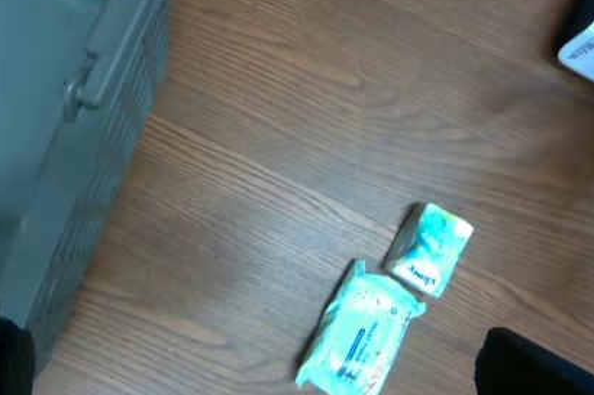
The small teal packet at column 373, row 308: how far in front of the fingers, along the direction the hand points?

The small teal packet at column 373, row 308: 0.263 m.

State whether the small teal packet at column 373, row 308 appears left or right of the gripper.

Pretty sure it's right.

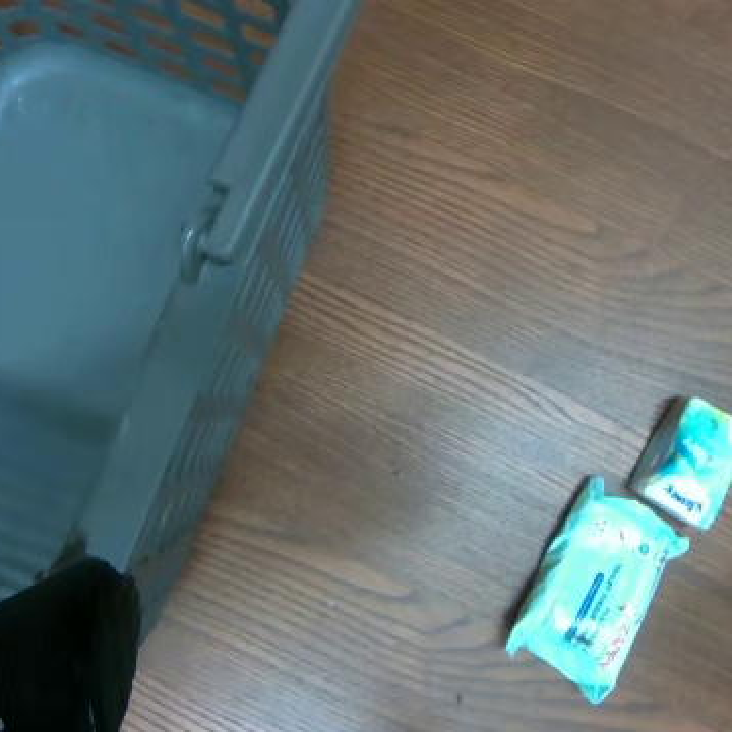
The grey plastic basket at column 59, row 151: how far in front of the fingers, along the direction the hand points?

The grey plastic basket: 0.371 m.

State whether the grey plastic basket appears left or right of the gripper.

Pretty sure it's left.

